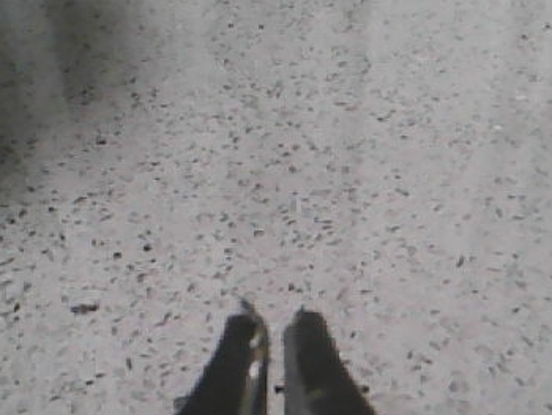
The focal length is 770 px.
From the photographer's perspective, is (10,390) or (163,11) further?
(163,11)

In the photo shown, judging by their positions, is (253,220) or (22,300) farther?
(253,220)

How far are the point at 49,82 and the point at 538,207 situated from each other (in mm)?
158

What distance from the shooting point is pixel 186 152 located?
22.3 centimetres

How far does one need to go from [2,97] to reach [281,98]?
0.090 m

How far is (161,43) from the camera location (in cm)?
27.3

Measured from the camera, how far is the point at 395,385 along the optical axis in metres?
0.161

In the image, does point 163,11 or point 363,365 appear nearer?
point 363,365

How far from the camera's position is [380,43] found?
26.9 centimetres

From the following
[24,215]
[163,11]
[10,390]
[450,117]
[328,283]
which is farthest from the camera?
[163,11]

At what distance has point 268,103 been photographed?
242 millimetres

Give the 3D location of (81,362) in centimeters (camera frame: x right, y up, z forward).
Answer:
(-4.1, -3.3, 16.6)

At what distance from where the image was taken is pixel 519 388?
0.525 feet

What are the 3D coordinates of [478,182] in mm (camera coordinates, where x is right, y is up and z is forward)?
(55, 7, 210)

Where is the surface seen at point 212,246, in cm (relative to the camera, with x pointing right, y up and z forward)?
(-1.6, -1.0, 19.3)

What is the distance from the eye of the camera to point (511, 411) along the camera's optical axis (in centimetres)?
15.6

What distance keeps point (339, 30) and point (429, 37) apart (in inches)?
1.26

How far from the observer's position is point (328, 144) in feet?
0.738

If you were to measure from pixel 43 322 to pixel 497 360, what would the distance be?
0.325 ft

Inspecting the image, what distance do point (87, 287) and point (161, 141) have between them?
0.060 metres

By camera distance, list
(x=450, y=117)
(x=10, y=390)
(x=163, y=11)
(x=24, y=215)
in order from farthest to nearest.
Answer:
(x=163, y=11), (x=450, y=117), (x=24, y=215), (x=10, y=390)

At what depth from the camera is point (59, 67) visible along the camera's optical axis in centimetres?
26.1

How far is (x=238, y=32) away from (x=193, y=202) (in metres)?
0.097
